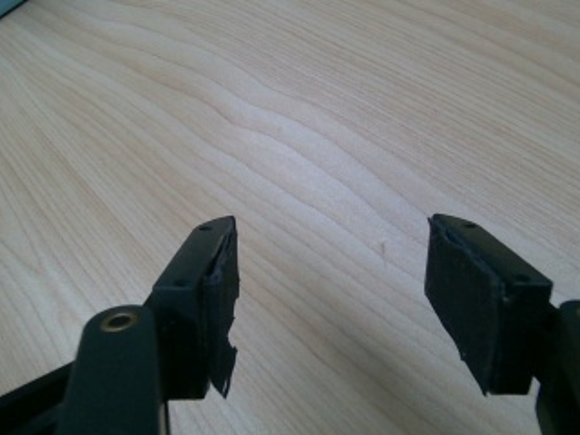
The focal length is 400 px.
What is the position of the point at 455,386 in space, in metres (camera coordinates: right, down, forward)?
(0.055, 0.057, 0.129)

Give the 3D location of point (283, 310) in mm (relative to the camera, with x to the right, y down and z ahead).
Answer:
(-2, 35, 149)

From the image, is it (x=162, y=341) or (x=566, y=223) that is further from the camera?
(x=566, y=223)

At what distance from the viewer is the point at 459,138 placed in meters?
0.17

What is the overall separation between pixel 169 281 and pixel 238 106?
5.63 inches

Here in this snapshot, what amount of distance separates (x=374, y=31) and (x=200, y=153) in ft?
0.37

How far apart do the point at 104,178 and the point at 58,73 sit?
0.288ft

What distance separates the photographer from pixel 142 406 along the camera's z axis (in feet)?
0.17

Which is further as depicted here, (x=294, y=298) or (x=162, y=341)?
(x=294, y=298)

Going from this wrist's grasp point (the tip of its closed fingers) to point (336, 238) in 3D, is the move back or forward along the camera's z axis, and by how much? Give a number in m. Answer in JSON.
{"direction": "forward", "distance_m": 0.047}

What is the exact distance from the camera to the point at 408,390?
13.1 cm

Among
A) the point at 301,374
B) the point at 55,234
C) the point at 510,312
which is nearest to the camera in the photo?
the point at 510,312

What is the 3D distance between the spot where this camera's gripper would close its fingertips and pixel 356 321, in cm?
4.6

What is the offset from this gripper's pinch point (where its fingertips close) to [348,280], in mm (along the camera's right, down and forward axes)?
(11, 18, 39)

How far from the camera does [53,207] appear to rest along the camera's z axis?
0.18 metres

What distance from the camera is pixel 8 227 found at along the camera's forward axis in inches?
7.22

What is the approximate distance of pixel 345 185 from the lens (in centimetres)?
17.0

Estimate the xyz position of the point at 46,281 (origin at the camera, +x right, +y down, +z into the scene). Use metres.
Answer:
(-0.103, 0.027, 0.168)

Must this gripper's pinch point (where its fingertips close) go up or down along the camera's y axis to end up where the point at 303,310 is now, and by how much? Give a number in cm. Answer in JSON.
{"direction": "down", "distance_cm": 2.9}

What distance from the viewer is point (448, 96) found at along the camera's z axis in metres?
0.18

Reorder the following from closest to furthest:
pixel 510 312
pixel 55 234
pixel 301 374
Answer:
1. pixel 510 312
2. pixel 301 374
3. pixel 55 234

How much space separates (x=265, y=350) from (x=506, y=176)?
0.395 feet

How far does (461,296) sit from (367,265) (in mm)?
71

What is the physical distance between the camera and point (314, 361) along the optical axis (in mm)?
139

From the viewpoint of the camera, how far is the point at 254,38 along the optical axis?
219 mm

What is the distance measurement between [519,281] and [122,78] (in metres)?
0.22

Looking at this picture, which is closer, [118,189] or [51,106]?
[118,189]
